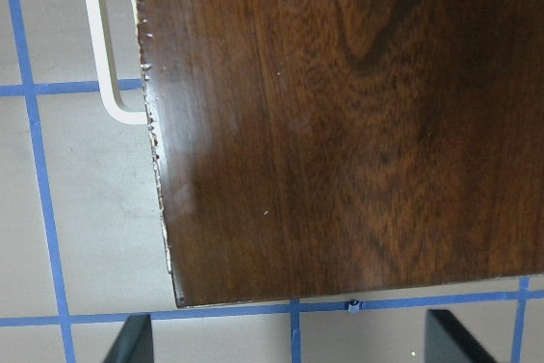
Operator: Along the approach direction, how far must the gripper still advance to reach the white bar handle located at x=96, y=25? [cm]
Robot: 11.2 centimeters or so.
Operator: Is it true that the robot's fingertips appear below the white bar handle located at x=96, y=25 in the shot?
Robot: Yes.
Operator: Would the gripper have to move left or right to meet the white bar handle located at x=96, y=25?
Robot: It's left for the white bar handle located at x=96, y=25.
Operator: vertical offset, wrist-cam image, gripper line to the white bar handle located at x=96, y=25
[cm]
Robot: About 12.4 centimeters up.
